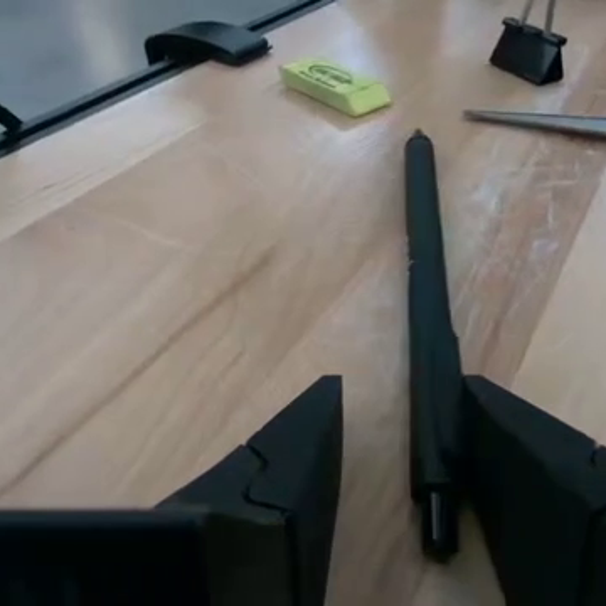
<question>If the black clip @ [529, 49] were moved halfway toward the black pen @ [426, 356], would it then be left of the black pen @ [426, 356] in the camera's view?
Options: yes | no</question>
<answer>no</answer>
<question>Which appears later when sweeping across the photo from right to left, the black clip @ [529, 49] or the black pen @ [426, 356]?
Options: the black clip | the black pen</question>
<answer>the black pen</answer>
